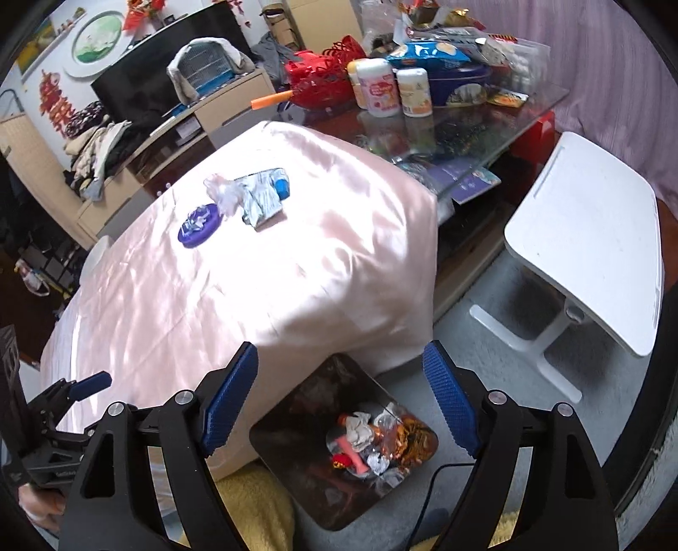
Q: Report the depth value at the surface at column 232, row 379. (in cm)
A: 8.4 cm
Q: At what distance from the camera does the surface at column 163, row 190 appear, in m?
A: 1.350 m
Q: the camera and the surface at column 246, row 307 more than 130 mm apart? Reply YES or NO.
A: YES
